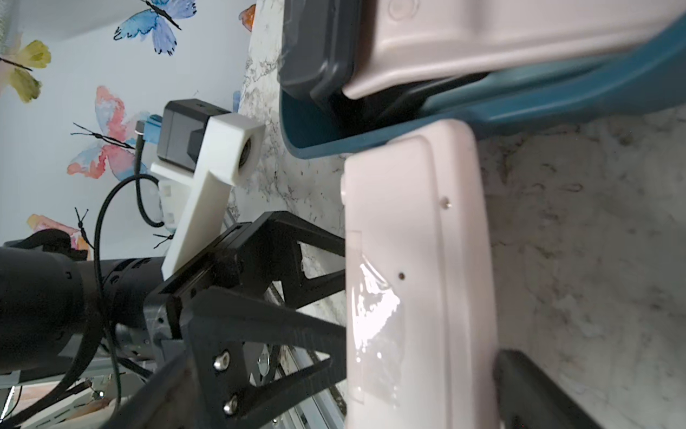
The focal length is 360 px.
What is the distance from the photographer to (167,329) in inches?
6.59

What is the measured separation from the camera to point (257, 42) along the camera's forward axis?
1.771 ft

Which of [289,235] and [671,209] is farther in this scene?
[289,235]

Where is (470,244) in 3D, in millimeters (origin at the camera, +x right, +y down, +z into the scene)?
(34, 7, 100)

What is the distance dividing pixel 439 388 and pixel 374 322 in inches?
1.01

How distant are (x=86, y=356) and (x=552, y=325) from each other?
0.723 ft

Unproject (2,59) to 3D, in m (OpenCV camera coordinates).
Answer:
(-0.489, -0.207, 0.490)

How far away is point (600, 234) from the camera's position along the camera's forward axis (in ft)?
0.461

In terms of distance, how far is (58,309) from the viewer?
0.576 ft

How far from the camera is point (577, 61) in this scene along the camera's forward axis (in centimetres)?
10.4

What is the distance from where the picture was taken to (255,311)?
160mm

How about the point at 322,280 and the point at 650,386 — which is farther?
the point at 322,280

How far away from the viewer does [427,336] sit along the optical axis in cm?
10.8

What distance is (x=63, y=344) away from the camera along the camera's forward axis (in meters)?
0.181

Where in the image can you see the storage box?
(656, 72)

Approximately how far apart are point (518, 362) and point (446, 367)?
0.71 inches

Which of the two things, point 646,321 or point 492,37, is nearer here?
point 492,37

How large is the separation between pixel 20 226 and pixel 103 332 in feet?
1.709
